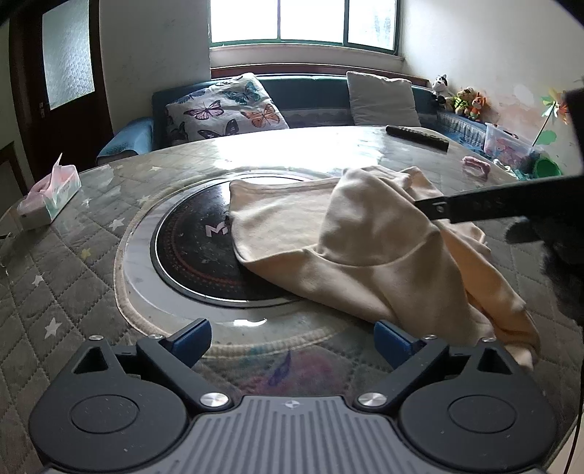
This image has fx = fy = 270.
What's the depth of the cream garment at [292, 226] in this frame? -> 290 millimeters
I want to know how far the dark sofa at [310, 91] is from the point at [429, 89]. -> 1240 millimeters
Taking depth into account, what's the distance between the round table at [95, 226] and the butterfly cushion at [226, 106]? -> 1326 millimeters
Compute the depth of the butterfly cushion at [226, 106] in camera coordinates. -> 1345 millimeters
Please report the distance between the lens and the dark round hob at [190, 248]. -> 270 millimeters
